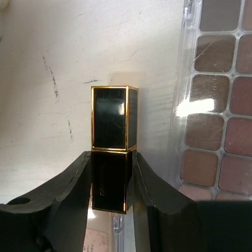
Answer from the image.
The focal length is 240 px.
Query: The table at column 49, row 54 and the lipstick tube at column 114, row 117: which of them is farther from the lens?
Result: The table
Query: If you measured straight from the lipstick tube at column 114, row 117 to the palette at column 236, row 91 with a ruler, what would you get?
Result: 66 millimetres
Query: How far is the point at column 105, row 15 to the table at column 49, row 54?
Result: 52 millimetres
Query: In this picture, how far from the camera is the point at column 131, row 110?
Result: 139 millimetres
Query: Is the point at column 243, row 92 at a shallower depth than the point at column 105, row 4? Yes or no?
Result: Yes
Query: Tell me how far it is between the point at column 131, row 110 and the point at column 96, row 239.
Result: 93 millimetres
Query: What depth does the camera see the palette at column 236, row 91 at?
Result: 127 millimetres
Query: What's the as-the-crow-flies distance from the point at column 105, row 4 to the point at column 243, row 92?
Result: 103 millimetres
